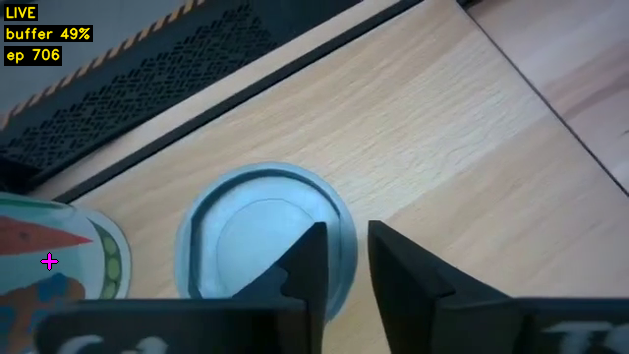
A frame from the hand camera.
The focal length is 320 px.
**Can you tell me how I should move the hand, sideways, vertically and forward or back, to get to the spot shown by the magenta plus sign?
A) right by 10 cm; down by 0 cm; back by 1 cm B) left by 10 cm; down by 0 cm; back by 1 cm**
B) left by 10 cm; down by 0 cm; back by 1 cm

